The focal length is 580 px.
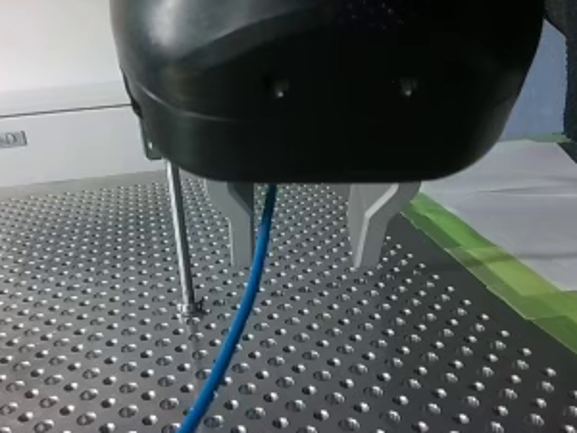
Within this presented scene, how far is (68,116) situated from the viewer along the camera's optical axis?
3.674ft

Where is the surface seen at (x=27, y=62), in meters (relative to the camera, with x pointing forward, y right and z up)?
(1.325, -0.596, 0.352)

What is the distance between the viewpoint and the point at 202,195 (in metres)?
0.633

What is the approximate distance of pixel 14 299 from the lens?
40.7 cm

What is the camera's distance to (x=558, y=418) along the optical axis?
267 millimetres

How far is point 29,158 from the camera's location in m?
1.125

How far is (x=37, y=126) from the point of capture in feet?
3.647

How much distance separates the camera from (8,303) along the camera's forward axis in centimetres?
40.3

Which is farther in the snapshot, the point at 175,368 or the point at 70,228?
the point at 70,228

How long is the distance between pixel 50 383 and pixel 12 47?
3.968 ft

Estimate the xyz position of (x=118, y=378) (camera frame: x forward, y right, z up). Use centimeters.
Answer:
(31.0, -9.2, -8.7)

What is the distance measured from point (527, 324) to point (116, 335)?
24.4 centimetres

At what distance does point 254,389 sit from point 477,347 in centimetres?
12.5

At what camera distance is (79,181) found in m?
0.713

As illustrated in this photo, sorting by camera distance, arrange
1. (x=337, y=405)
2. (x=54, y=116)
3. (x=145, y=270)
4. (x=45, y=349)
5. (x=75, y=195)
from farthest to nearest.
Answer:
(x=54, y=116) → (x=75, y=195) → (x=145, y=270) → (x=45, y=349) → (x=337, y=405)

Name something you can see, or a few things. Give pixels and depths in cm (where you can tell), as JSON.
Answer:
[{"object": "thin blue cable", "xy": [250, 299]}, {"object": "slim upright metal post", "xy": [181, 245], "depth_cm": 36.3}]

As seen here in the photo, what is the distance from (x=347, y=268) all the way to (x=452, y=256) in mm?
81
